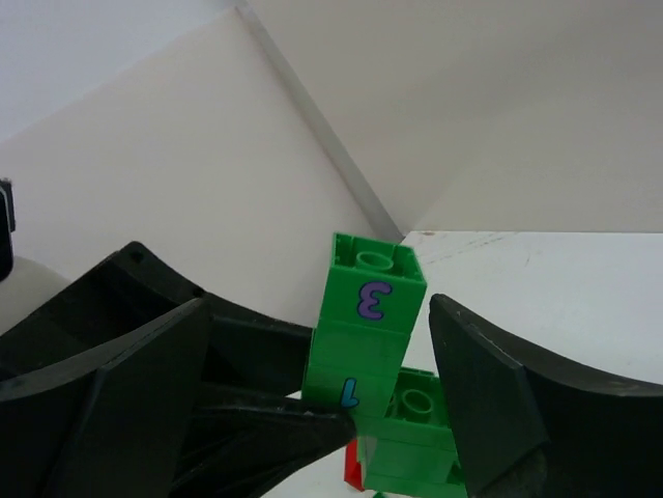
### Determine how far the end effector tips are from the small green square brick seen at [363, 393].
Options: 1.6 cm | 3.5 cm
3.5 cm

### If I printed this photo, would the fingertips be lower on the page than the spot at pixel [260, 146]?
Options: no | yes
yes

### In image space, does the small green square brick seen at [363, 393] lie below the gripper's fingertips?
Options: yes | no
yes

